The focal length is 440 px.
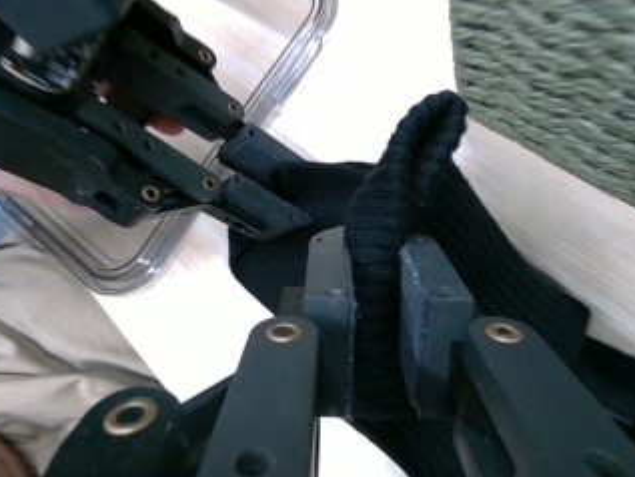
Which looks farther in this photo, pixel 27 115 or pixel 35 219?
pixel 35 219

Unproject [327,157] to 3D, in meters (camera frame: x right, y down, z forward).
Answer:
(0.005, -0.038, 0.203)

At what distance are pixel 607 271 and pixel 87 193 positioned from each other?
0.179 meters

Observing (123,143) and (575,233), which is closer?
(123,143)

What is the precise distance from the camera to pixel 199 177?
0.480 ft

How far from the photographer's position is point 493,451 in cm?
6.1

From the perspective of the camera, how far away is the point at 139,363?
262 millimetres

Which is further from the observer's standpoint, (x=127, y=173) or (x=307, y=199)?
(x=307, y=199)

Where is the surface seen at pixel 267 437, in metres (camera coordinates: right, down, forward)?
(-0.006, 0.023, 0.049)

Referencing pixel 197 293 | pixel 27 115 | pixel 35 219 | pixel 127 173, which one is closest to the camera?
pixel 27 115

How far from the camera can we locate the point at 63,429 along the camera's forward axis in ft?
0.844

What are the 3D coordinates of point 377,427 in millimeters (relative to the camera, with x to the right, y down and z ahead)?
(13, 42, 97)

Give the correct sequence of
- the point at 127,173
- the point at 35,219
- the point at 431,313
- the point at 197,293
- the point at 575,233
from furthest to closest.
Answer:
the point at 35,219 → the point at 197,293 → the point at 575,233 → the point at 127,173 → the point at 431,313

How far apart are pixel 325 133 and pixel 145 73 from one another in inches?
3.38

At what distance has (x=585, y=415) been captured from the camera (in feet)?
0.165

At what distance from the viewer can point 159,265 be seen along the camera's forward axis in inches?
8.42

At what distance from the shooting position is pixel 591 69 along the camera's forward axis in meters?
0.114

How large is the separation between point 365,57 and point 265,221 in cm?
10.3

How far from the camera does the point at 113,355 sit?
0.862 ft

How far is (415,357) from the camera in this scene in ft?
0.246

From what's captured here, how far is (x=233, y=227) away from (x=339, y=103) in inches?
3.31

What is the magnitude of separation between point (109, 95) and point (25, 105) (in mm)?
47

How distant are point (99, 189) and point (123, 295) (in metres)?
0.096
